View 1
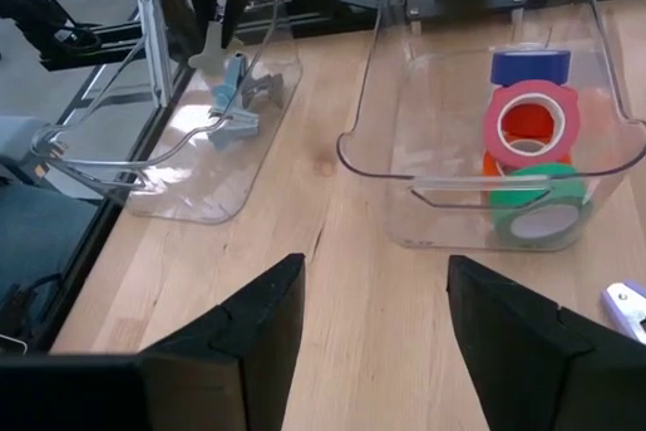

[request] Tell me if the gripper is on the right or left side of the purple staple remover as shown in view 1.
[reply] left
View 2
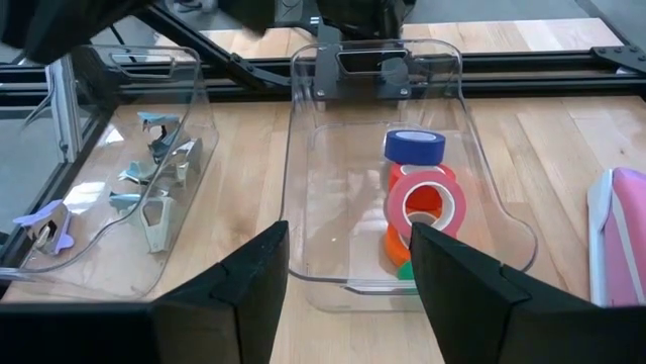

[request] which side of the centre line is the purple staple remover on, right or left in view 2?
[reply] left
